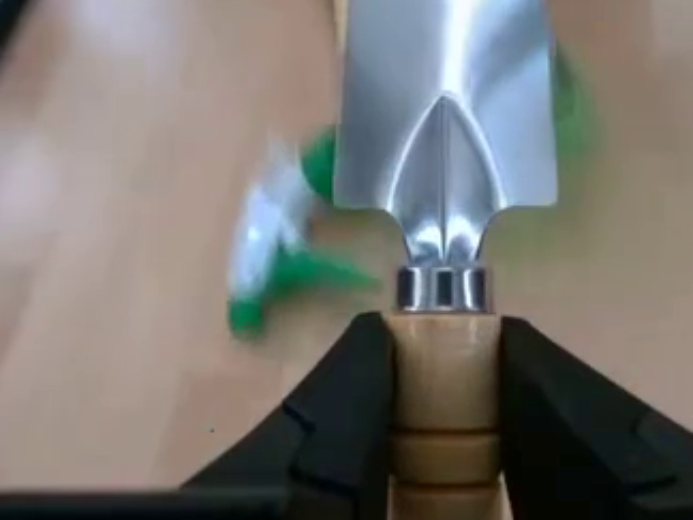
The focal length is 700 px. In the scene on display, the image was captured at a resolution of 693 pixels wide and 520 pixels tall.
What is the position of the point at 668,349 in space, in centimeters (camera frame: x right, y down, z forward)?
(11.9, 3.3, 25.1)

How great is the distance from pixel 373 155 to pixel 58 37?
15.33 inches

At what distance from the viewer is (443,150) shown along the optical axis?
0.104 metres

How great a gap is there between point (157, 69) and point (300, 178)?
0.148 metres

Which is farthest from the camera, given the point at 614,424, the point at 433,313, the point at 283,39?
the point at 283,39

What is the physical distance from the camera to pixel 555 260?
0.278 m

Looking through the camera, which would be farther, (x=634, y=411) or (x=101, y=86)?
(x=101, y=86)

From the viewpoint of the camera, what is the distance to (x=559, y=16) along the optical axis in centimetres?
33.1

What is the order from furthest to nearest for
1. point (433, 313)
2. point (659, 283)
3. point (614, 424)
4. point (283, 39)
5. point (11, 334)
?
point (283, 39), point (11, 334), point (659, 283), point (433, 313), point (614, 424)

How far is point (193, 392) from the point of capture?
29.8cm

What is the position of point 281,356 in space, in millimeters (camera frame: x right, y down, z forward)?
(-27, 40, 294)

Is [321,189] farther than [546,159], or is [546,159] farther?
[321,189]

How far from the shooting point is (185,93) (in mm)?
377

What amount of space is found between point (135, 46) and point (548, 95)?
1.149ft

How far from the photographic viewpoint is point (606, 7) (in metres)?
0.325

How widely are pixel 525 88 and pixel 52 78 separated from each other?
0.376 m

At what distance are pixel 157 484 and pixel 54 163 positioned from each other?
19.0cm

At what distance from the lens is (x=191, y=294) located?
31.9 cm

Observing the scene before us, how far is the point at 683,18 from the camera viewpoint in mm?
311

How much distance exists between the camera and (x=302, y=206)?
29.9 centimetres

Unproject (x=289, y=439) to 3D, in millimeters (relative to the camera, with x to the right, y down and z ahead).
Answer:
(-5, 17, 69)

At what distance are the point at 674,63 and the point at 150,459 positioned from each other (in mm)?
285

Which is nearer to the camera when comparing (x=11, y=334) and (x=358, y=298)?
(x=358, y=298)
